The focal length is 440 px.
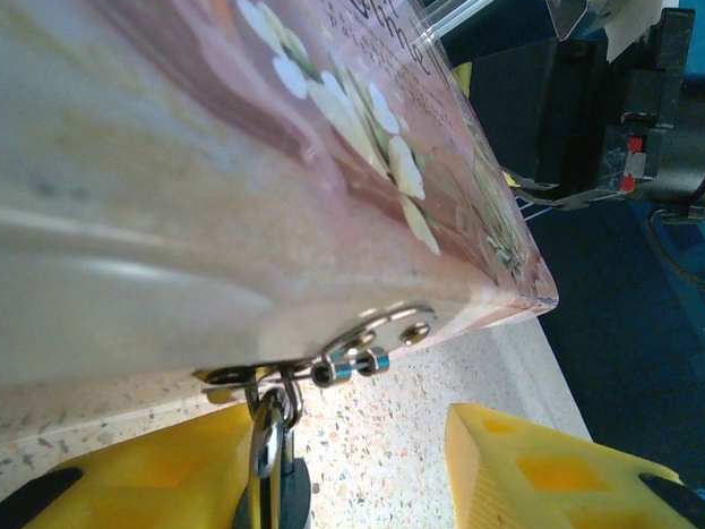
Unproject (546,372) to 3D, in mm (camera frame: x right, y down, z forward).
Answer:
(227, 126, 514)

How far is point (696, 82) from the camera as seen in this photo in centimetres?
17.8

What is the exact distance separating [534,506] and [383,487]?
0.130m

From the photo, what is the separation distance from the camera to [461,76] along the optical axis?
19.0cm

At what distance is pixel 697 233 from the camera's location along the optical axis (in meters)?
0.577

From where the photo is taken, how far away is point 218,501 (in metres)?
0.061

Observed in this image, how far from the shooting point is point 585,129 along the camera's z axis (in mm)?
180

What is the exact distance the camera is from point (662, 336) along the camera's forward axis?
597mm

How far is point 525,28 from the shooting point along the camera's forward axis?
68.3 centimetres

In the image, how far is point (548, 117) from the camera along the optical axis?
0.601 ft

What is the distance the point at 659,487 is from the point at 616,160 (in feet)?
0.431

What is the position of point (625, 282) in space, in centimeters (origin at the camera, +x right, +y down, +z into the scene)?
(38.6, 2.6, 61.9)

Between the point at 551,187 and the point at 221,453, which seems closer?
the point at 221,453

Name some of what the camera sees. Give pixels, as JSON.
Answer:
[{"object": "thin bright metal hasp", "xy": [370, 329]}]

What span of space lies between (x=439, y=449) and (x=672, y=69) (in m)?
0.189

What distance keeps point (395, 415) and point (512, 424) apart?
0.129 m

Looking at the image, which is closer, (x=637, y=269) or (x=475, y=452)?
(x=475, y=452)

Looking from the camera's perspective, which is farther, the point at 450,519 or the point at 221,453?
the point at 450,519
